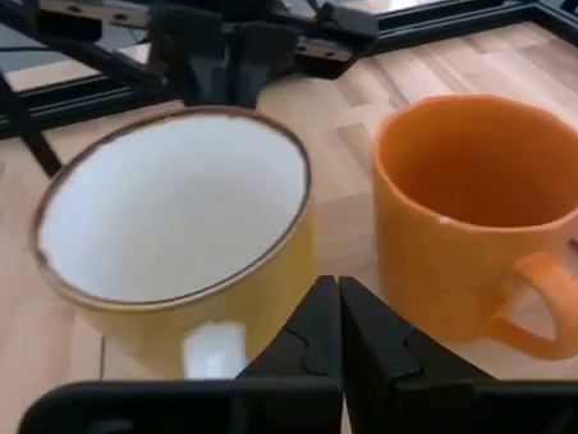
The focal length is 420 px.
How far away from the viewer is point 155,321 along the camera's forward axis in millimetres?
114

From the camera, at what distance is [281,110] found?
18.22 inches

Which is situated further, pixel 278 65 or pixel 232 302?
pixel 278 65

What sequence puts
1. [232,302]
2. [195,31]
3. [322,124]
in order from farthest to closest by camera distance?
[322,124], [195,31], [232,302]

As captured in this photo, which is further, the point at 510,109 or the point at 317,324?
the point at 510,109

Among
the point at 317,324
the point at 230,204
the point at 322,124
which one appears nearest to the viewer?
the point at 317,324

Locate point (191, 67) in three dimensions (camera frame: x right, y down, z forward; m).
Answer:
(-0.052, -0.080, 0.222)

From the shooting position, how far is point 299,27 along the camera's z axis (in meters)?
0.242

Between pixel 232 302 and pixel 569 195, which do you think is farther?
pixel 569 195

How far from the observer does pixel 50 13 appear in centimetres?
20.5

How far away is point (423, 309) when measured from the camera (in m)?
0.193

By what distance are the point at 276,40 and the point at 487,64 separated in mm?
368

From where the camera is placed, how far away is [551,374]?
199 millimetres

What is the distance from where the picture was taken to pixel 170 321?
11.5cm

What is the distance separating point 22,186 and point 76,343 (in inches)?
8.76

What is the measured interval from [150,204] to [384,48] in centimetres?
46.3

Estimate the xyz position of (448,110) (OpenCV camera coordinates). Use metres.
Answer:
(0.078, -0.052, 0.200)

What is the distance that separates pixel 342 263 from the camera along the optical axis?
0.264 meters

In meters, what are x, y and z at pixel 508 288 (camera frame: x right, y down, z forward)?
(0.087, 0.028, 0.159)

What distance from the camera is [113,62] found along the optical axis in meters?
0.467

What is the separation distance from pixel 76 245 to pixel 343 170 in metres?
0.260

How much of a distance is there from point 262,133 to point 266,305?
0.229 ft

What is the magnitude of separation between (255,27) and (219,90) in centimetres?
3.8
